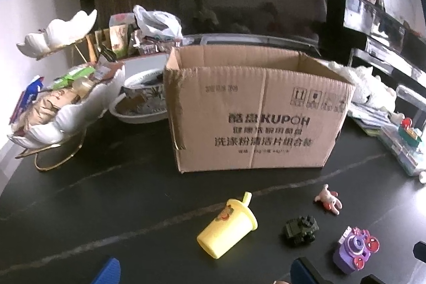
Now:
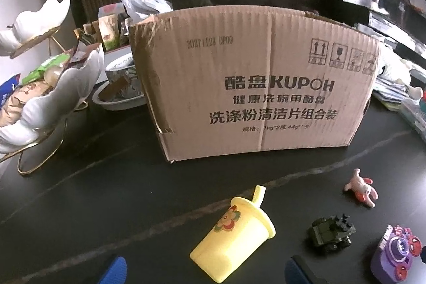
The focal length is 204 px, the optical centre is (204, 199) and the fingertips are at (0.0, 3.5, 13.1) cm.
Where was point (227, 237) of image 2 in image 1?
[223, 225]
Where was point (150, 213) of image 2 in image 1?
[164, 209]
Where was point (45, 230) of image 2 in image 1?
[67, 219]
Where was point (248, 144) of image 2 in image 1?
[242, 163]
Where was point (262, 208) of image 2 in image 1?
[249, 207]
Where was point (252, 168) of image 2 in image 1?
[243, 181]
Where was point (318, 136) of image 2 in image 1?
[296, 158]
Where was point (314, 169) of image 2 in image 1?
[291, 184]
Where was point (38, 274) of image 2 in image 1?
[59, 256]
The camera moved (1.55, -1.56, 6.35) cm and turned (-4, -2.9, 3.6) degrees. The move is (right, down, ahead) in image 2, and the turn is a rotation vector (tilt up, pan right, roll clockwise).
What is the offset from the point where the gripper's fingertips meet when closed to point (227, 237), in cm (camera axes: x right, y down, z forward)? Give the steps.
Same point in image 1: (223, 225)
Lens distortion: small
Corrected for the turn = (223, 225) rotated by (4, 2.9, -3.6) degrees = (234, 209)
Parallax in y = 209 - 237 = -28 px
Pixels from centre = 209 - 199 = 10 px
Depth = (focal length × move down - pixels from centre × move ahead) / parallax = (204 × (-1.56) - 10 × 6.35) / (-28) = (-318.24 - 63.5) / (-28) = -381.74 / (-28) = 13.6 cm
Right of the camera = (x - centre x) × depth / focal length = (227 - 204) × 13.6 / 204 = 1.5 cm
Down from the camera = (y - centre y) × depth / focal length = (237 - 199) × 13.6 / 204 = 2.5 cm
From the fingertips = (right, down, depth) - fingertips = (1.5, 2.5, 13.6) - (0.0, 3.5, 13.1) = (1.5, -1.0, 0.5) cm
Between the fingers? maybe
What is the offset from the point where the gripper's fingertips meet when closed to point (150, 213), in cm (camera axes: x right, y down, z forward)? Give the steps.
Same point in image 1: (164, 209)
Lens distortion: small
Corrected for the turn = (164, 209) rotated by (4, 2.9, -3.6) degrees = (175, 197)
Parallax in x = 175 - 150 = 25 px
Pixels from centre = 175 - 204 = -29 px
Depth = (focal length × move right - pixels from centre × move ahead) / parallax = (204 × 1.55 - (-29) × 6.35) / 25 = (316.2 - (-184.15)) / 25 = 500.35 / 25 = 20.0 cm
Right of the camera = (x - centre x) × depth / focal length = (150 - 204) × 20.0 / 204 = -5.3 cm
Down from the camera = (y - centre y) × depth / focal length = (213 - 199) × 20.0 / 204 = 1.4 cm
From the fingertips = (right, down, depth) - fingertips = (-5.3, 1.4, 20.0) - (0.0, 3.5, 13.1) = (-5.3, -2.1, 6.9) cm
Between the fingers? no
